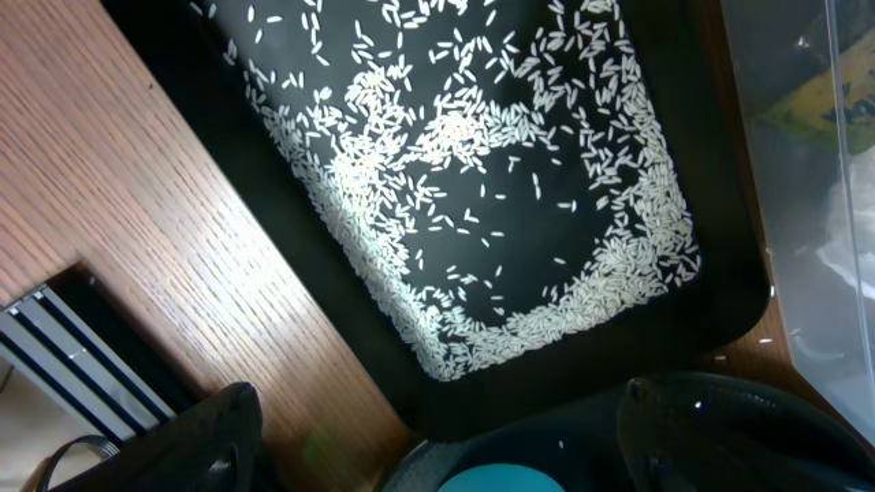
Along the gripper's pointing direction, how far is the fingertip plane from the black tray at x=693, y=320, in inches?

The black tray at x=693, y=320 is 4.6 in ahead.

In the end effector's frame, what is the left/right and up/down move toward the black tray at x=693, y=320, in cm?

Go 12.9 cm to the right and 6.1 cm down.

